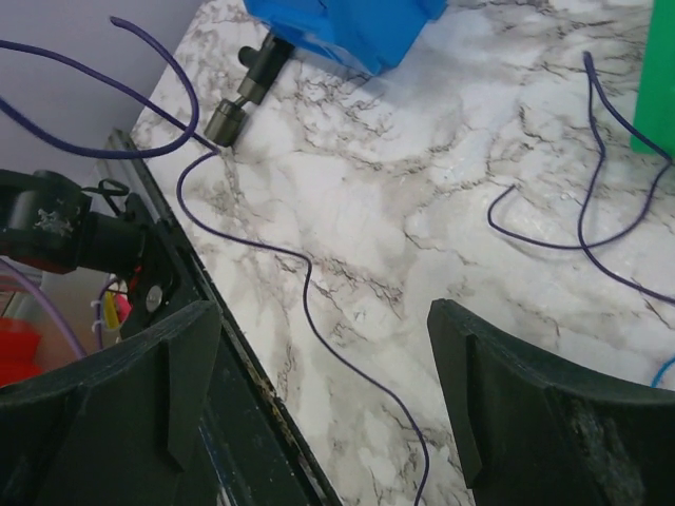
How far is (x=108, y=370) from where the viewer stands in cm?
8.3

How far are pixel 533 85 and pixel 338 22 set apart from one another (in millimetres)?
122

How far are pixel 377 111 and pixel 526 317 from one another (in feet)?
0.60

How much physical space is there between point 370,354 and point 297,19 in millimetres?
246

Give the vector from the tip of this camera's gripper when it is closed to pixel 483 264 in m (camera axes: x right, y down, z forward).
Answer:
(0.085, -0.015, 0.078)

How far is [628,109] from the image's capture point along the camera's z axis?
0.659ft

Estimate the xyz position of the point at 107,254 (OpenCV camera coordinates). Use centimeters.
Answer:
(-24.9, -0.1, 43.8)

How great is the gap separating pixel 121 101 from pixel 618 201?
0.68 m

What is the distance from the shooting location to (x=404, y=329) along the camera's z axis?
0.25 m

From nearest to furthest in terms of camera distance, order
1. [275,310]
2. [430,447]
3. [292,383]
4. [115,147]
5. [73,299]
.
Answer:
[430,447]
[292,383]
[275,310]
[73,299]
[115,147]

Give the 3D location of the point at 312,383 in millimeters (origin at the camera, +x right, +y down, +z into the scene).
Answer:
(-19, 87, 281)

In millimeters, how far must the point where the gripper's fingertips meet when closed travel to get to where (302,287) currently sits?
163

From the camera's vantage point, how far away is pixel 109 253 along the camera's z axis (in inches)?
17.29

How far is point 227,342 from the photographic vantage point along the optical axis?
1.145 feet

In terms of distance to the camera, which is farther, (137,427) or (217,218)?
(217,218)

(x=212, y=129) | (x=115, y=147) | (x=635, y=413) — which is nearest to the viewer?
(x=635, y=413)

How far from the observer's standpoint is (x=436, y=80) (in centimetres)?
28.0

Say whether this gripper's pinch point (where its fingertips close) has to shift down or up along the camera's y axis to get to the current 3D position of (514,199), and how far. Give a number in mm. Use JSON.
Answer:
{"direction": "up", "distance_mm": 50}

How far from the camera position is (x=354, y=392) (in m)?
0.26

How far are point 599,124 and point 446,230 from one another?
9.4 centimetres

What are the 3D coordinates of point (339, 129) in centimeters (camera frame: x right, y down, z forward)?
(-0.1, -10.0, 32.8)

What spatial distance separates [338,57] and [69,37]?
474 millimetres

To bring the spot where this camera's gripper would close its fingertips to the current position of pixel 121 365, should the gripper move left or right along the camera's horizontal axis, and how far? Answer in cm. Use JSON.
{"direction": "left", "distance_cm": 4.0}

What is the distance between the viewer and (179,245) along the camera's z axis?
0.44 metres

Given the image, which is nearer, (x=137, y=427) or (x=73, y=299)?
(x=137, y=427)

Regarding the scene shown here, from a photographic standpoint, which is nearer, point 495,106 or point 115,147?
point 495,106

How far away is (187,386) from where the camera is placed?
11.4 centimetres
